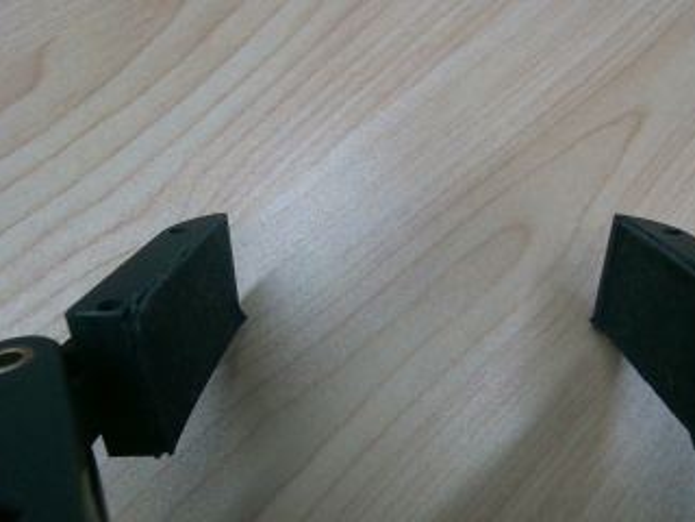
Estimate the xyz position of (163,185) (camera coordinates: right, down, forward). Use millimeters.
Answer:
(-45, -18, 120)

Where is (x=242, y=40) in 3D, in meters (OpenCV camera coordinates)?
(-0.030, -0.063, 0.136)

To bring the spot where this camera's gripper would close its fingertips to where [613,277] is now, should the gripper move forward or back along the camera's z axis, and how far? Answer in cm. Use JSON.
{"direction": "back", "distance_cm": 1.9}

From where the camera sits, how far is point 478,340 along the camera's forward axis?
0.333 ft

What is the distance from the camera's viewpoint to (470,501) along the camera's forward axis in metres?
0.089

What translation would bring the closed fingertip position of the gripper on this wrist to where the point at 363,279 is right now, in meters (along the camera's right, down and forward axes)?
(-0.010, 0.009, 0.002)

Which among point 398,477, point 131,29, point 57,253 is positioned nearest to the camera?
point 398,477

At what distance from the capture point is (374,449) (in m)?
0.094

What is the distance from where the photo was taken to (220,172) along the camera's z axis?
0.397ft

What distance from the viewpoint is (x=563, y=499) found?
0.088 meters

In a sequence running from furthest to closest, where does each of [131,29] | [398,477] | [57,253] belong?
1. [131,29]
2. [57,253]
3. [398,477]

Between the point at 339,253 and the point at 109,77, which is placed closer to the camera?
the point at 339,253

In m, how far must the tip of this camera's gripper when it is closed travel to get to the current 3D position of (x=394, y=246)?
0.005

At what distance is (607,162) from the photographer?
11.7 centimetres

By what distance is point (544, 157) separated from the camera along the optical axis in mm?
118

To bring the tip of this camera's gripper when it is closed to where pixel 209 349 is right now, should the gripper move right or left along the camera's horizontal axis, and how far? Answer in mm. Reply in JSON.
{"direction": "left", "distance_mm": 38}

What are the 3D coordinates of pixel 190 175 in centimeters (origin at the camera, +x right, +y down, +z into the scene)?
(-3.9, -2.1, 12.1)

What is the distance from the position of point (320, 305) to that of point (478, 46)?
88 mm

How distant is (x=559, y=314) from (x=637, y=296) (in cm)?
2.2

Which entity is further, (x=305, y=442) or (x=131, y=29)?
(x=131, y=29)

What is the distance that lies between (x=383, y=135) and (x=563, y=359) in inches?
2.76

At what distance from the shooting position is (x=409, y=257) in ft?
0.361

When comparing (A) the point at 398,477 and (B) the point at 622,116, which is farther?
(B) the point at 622,116

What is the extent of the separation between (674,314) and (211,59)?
12.8cm

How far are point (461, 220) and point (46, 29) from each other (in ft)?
0.424

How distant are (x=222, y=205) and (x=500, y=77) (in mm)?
83

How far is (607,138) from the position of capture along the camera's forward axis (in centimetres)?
12.0
